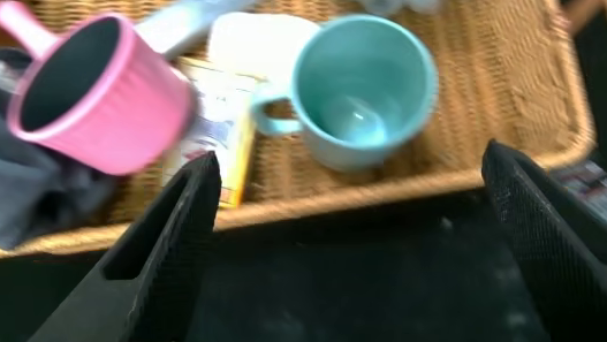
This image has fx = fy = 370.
Estimate the distance between the camera and the pink pot at pixel column 98, row 92. In inches, please. Roughly is fine.
=> about 7 in
What's the depth to the surface at column 387, row 251? In inches, please. Roughly is fine.
=> about 11 in
Out of the surface at column 502, row 70 and the surface at column 141, row 164, which one is the farther away?
=> the surface at column 502, row 70
What is the range offset of the surface at column 220, row 257 behind the surface at column 506, row 199? In inches, please. Roughly is fine.
=> about 7 in
Give me the direct distance from the surface at column 387, row 251 to the pink pot at pixel column 98, row 92. In inches, please. Roughly is fine.
=> about 9 in
How far away does the surface at column 129, row 203 sit from the point where this was shot? In inches, please. Roughly is fine.
=> about 11 in
